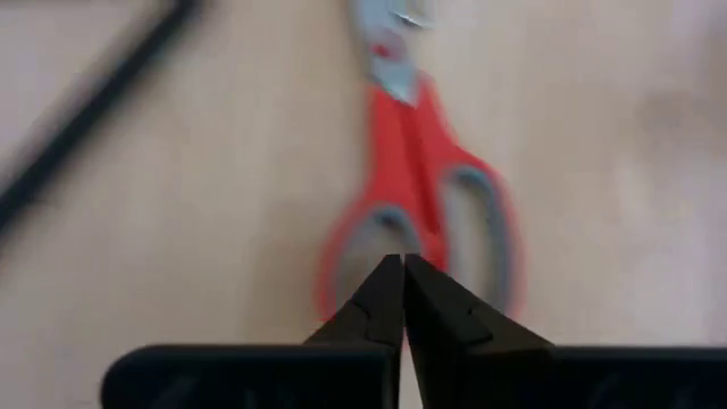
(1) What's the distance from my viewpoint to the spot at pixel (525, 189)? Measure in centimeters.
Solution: around 14.9 cm
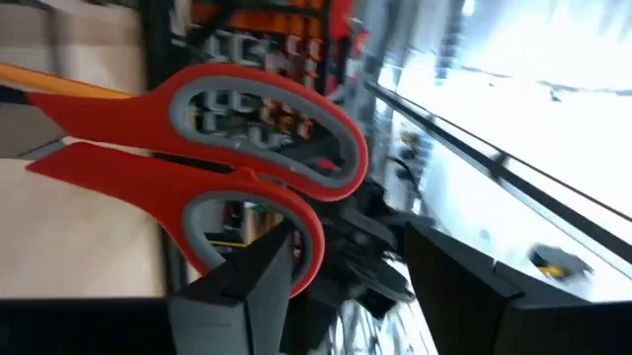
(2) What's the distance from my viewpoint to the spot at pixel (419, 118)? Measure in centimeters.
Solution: around 329.2 cm
